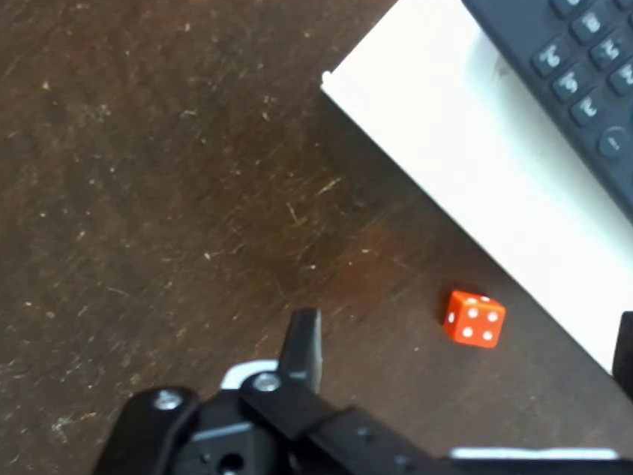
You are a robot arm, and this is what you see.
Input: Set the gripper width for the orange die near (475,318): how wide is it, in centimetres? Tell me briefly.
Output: The real-world width of the orange die near (475,318) is close to 2.0cm.
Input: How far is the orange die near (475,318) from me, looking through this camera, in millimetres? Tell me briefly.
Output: In this image, the depth of the orange die near (475,318) is roughly 189mm.
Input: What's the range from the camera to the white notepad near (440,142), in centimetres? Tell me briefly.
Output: From the lens, the white notepad near (440,142) is about 18.6cm away.
